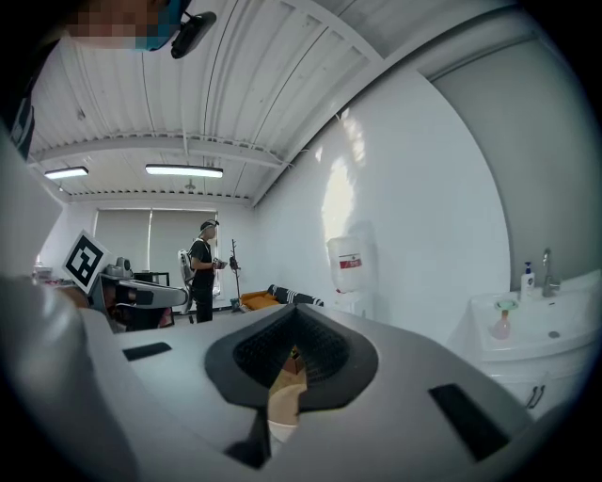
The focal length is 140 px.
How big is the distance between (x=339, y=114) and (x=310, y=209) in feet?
4.06

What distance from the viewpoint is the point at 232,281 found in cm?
323.2

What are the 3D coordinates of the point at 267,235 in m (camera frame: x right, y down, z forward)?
(-0.627, -0.003, 3.126)

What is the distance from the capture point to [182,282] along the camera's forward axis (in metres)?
2.73

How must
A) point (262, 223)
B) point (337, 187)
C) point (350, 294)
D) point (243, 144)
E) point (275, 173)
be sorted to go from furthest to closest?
point (262, 223), point (275, 173), point (243, 144), point (337, 187), point (350, 294)

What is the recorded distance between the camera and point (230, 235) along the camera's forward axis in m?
3.41

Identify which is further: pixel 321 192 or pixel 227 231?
pixel 227 231

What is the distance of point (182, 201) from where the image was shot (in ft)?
9.53

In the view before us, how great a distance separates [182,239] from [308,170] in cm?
328.8

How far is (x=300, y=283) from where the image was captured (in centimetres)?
203.2

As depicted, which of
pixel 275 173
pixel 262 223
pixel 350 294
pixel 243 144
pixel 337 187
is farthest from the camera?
pixel 262 223

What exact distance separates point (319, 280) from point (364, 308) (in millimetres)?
766

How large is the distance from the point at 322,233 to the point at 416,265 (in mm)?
1026

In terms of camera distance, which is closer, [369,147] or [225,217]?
[369,147]

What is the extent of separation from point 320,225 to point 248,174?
76.22 inches

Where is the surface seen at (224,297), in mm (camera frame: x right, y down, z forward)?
(-1738, 1492, 3085)

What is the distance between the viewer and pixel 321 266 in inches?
65.33

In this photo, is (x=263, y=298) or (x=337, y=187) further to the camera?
(x=263, y=298)

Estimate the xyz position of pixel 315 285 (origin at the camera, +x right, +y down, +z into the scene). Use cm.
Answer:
(25.6, 63.8, 174.2)

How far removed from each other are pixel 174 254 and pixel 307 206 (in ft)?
10.75

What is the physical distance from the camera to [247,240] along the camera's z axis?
3.59 m

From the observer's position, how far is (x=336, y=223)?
4.785 ft

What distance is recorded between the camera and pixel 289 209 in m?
2.30
